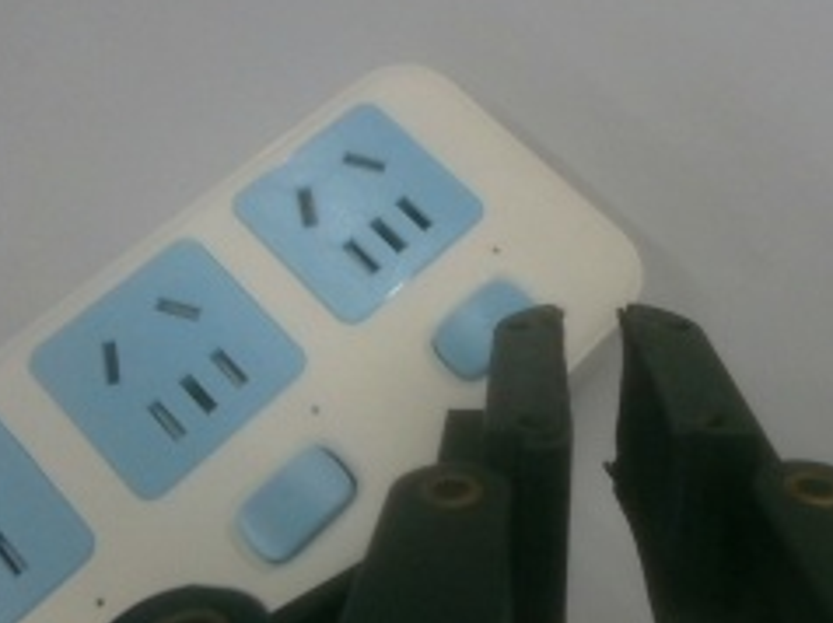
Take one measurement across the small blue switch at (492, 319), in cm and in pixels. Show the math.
Actual span ≈ 1.8 cm
Endpoints: (448, 364), (519, 292)
Span in the image = sqrt((519 - 448)^2 + (364 - 292)^2) = 101 px
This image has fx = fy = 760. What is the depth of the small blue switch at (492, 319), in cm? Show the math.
Depth = focal length * actual span / span in the image = 760 * 1.8 / 101 = 13.5 cm
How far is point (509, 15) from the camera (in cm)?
19.5
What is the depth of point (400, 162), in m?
0.144
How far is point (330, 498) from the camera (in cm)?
12.1
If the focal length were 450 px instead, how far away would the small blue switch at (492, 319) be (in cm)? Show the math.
Depth = focal length * actual span / span in the image = 450 * 1.8 / 101 = 8.0 cm
